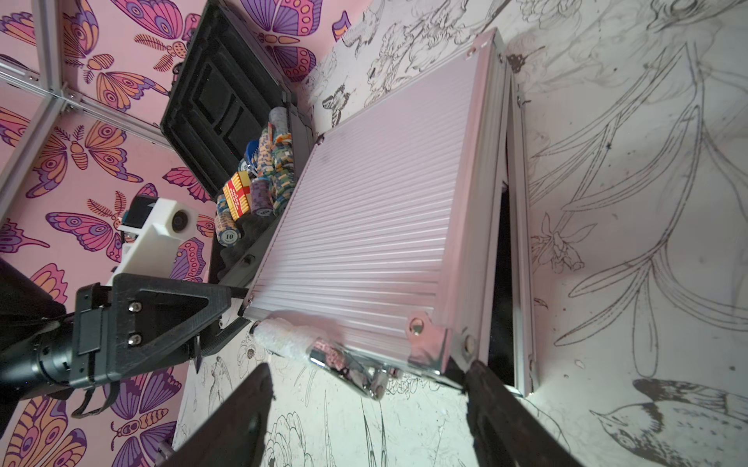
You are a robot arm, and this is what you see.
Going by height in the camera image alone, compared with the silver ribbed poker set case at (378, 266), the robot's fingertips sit lower.
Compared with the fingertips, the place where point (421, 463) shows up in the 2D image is lower.
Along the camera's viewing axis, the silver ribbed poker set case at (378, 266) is 0.151 metres out.
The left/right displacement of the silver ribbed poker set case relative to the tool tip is 0.005 metres to the right.
